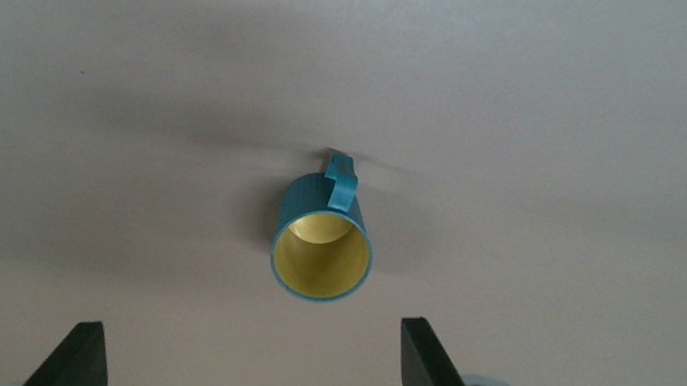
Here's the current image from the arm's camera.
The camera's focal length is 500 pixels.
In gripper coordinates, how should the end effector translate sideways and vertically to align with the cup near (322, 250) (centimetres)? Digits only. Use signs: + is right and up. [4.5, -8.1]
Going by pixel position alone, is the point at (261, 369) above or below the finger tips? below
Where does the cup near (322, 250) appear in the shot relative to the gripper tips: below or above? above
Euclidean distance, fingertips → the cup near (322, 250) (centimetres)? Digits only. 32.9
